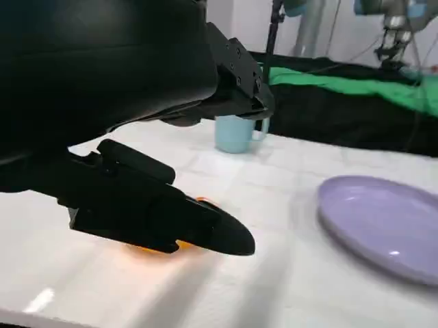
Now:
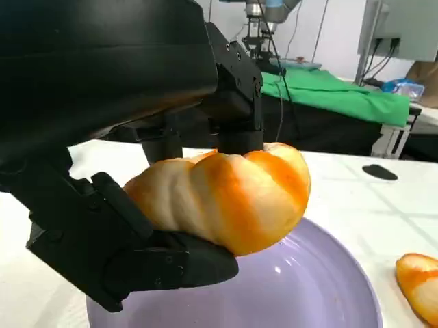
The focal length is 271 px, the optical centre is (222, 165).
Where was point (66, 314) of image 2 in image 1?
[298, 223]
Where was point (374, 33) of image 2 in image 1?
out of view
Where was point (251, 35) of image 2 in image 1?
[385, 46]
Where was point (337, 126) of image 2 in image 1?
out of view
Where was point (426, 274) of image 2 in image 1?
out of view
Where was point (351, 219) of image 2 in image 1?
out of view
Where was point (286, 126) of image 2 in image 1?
[417, 136]
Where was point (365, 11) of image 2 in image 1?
out of view
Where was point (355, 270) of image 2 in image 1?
out of view
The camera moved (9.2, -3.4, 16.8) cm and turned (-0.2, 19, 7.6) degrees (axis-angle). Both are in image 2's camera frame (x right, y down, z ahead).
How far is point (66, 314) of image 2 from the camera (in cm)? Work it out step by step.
Same point in image 1: (298, 223)
Lens distortion: too large to triangulate
Depth ≈ 17.5 cm
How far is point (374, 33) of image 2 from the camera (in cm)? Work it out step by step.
Same point in image 1: out of view, so can't triangulate
Depth ≈ 114.5 cm
